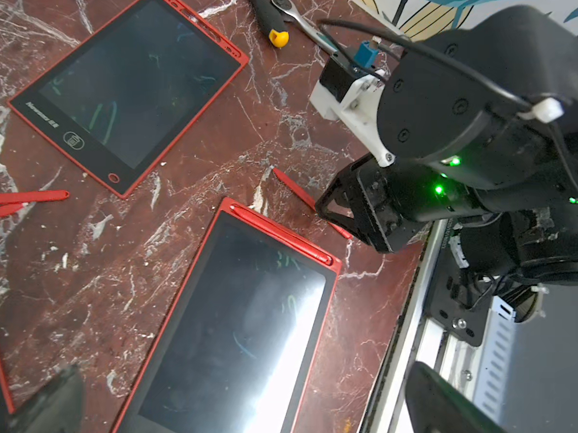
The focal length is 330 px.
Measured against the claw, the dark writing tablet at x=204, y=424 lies left.
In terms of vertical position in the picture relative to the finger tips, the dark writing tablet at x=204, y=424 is further down.
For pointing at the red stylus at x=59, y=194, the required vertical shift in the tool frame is down.
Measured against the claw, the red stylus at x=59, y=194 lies left.
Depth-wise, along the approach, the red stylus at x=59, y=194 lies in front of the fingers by 0.208 m.
